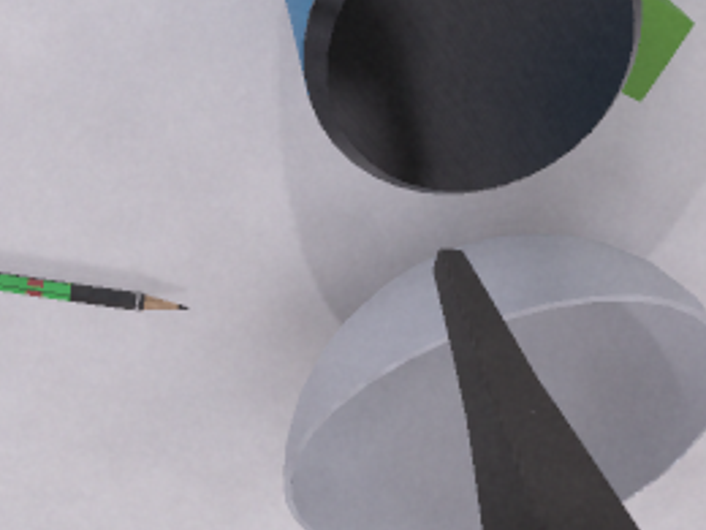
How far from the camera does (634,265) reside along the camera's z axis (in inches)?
10.89

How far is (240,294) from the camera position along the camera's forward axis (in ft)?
1.120

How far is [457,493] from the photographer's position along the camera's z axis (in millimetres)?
406

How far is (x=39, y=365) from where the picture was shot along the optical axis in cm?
35.8

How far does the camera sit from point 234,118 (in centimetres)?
27.7

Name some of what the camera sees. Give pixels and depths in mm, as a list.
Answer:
- bowl (414, 419): 404 mm
- pencil (58, 289): 315 mm

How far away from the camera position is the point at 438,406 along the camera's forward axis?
1.340 ft
